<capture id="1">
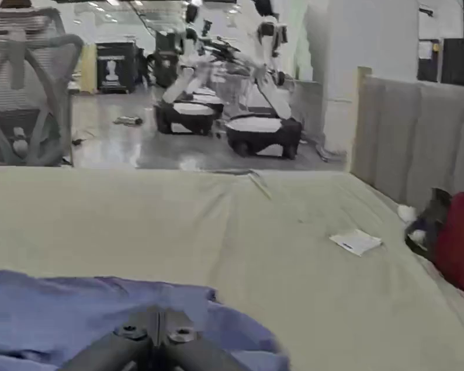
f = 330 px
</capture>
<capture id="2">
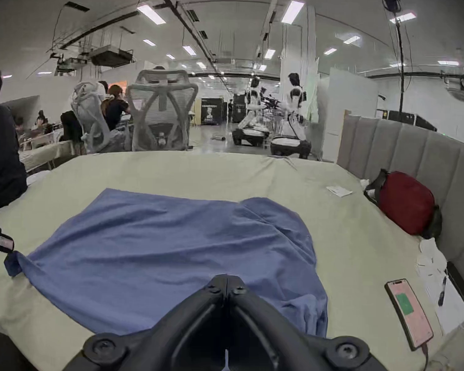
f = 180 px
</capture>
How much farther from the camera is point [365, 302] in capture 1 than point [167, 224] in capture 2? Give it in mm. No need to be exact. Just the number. 136
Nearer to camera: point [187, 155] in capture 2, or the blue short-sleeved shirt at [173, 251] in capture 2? blue short-sleeved shirt at [173, 251] in capture 2
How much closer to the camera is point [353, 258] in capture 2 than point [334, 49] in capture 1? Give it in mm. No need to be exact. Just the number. 2550
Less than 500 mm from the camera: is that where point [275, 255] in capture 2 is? yes
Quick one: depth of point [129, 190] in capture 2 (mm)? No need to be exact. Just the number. 542
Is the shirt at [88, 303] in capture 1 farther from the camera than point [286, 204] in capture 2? no
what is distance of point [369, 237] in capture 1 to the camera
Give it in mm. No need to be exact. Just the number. 717
